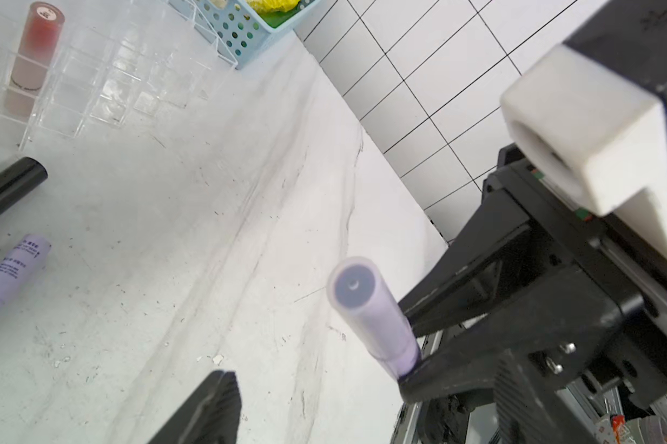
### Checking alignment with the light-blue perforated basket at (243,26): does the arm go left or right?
Left

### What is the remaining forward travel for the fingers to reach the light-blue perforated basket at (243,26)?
About 429 mm

